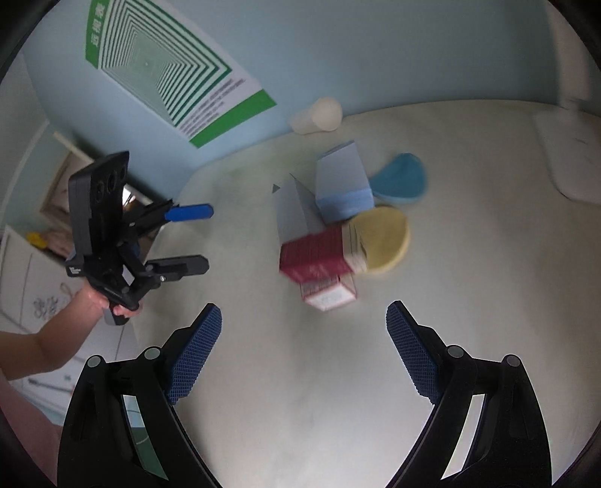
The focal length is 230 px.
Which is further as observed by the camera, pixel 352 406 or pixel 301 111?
pixel 301 111

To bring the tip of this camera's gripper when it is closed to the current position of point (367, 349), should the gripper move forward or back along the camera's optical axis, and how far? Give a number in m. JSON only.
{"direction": "forward", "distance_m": 0.056}

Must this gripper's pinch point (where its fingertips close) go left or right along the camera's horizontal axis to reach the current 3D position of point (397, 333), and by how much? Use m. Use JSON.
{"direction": "right", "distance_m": 0.041}

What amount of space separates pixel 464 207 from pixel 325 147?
259 millimetres

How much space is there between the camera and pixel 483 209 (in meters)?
0.17

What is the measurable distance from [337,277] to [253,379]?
0.17 m

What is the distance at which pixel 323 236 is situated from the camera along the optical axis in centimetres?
18.6

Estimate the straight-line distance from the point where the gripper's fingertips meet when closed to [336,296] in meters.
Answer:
0.09

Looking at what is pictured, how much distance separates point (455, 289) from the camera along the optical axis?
161 mm

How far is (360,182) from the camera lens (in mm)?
239

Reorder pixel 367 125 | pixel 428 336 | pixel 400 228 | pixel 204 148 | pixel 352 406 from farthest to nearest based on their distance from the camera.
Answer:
pixel 204 148
pixel 367 125
pixel 400 228
pixel 352 406
pixel 428 336

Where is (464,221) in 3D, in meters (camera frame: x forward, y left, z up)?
(0.179, -0.152, 0.023)

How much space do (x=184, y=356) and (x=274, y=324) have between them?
200 millimetres

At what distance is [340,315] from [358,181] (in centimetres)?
14.3

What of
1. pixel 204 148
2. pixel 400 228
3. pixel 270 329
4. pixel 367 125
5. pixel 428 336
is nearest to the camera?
pixel 428 336

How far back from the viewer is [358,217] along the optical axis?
247mm

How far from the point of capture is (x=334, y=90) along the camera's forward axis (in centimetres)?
35.3

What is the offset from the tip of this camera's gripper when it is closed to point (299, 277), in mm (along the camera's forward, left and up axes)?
(68, 4, 9)

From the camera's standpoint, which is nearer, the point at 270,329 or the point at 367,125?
the point at 270,329

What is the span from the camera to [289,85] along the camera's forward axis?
1.230 feet

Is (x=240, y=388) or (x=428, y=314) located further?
(x=240, y=388)

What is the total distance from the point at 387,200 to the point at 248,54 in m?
0.38

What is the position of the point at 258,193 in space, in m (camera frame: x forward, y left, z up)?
(0.433, 0.086, 0.101)

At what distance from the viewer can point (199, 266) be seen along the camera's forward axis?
177 millimetres

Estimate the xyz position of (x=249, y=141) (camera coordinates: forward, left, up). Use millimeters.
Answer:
(601, 151, 297)

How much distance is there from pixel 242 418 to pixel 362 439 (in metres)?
0.16

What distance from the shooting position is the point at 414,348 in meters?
0.07
